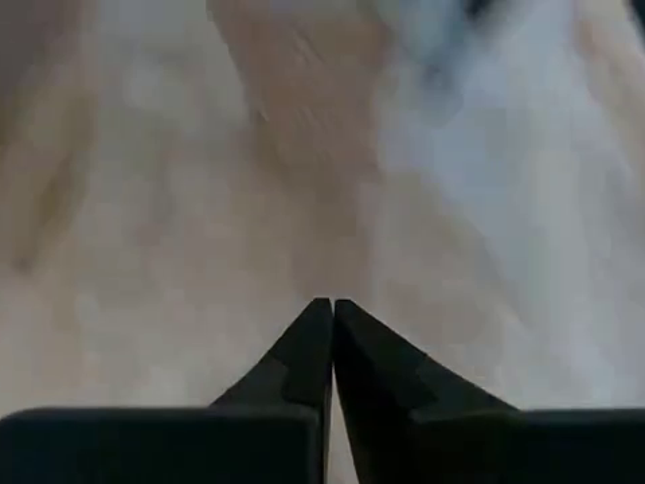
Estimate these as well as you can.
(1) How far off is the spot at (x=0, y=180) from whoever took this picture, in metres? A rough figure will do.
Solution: 0.24 m
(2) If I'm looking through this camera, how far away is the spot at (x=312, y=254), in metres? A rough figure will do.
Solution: 0.23 m
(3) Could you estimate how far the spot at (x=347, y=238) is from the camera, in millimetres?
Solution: 238 mm
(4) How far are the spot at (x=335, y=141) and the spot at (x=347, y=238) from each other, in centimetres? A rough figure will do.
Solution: 7 cm
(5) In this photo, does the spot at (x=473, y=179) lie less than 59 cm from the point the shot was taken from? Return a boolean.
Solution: True
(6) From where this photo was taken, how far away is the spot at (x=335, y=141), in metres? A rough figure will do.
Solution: 0.27 m
